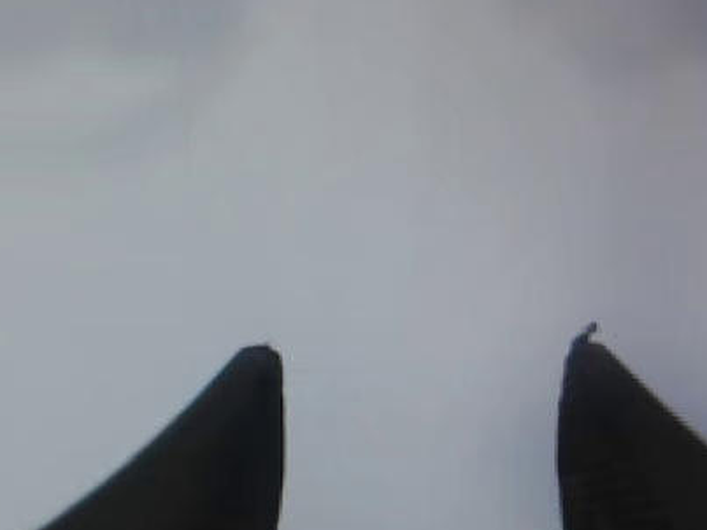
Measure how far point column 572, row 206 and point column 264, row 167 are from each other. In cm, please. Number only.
10.7

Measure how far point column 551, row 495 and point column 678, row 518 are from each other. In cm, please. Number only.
25.5

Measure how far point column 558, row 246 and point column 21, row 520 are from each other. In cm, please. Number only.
20.0

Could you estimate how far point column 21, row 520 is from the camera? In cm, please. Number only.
30.2

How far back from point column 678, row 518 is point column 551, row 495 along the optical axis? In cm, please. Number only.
24.4

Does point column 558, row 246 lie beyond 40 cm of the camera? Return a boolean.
false

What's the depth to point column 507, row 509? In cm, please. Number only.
32.1

